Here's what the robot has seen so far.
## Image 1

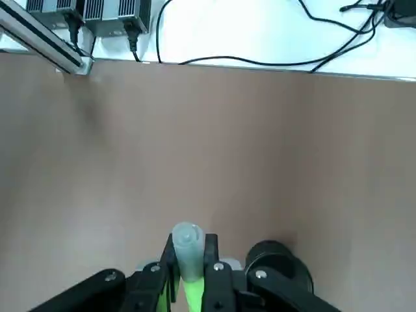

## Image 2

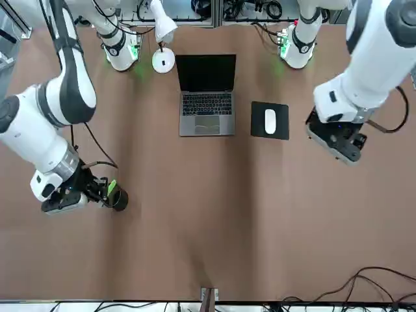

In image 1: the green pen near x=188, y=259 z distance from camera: 126 millimetres
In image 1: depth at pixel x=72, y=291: 96 millimetres
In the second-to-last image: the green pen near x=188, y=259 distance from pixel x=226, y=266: 25 millimetres
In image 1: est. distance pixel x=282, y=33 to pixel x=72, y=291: 516 millimetres
